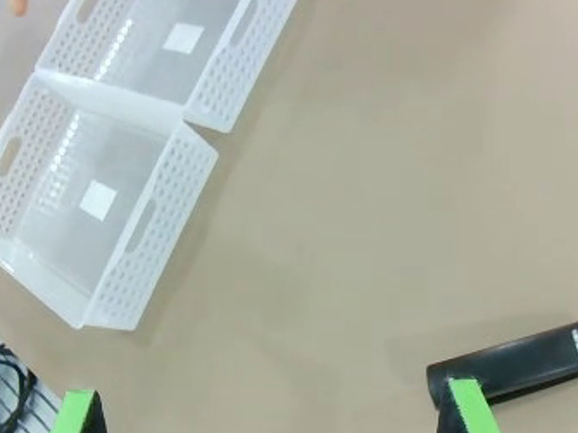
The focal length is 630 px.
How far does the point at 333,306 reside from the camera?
1.610 ft

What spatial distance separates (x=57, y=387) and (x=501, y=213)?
47.3 centimetres

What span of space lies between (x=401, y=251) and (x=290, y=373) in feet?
0.43

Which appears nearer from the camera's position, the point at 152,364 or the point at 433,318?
the point at 433,318

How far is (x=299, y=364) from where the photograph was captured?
489 millimetres

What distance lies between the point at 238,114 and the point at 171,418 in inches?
11.64

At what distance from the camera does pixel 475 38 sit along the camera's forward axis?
50.1 cm

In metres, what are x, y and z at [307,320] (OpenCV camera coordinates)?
(0.015, 0.083, 0.497)

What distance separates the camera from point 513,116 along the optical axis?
463mm

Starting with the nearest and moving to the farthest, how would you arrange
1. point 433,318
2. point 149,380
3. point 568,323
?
point 568,323, point 433,318, point 149,380

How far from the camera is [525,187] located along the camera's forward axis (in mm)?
441

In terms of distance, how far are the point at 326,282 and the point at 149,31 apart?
41.2 cm

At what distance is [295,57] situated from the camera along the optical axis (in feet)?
1.96

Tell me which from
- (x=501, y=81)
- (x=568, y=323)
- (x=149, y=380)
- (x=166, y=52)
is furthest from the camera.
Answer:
(x=166, y=52)

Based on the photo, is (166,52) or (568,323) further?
(166,52)

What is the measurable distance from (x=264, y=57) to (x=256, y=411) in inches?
13.29

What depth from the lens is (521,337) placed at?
408 millimetres

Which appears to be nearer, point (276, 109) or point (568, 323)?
point (568, 323)

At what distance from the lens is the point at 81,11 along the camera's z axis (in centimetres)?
73.0

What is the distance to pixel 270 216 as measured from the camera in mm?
550

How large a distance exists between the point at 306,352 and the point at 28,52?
67.1 cm

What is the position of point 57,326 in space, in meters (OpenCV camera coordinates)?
(-0.252, 0.121, 0.647)

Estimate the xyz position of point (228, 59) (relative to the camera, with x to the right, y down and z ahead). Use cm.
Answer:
(-5.5, -14.6, 56.7)
